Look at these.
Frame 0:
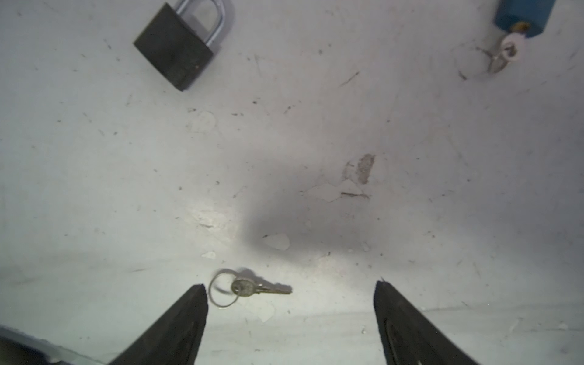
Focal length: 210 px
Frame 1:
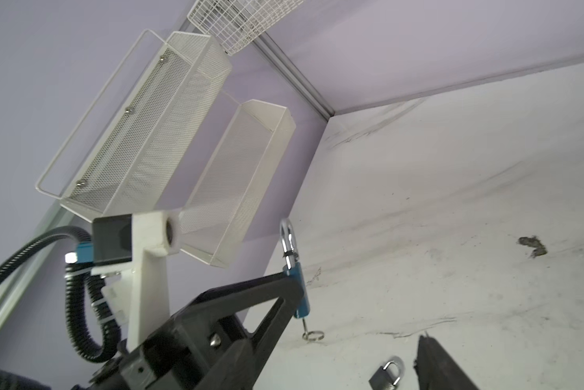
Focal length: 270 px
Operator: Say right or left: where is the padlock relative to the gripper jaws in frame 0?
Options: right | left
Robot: left
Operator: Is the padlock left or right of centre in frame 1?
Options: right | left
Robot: right
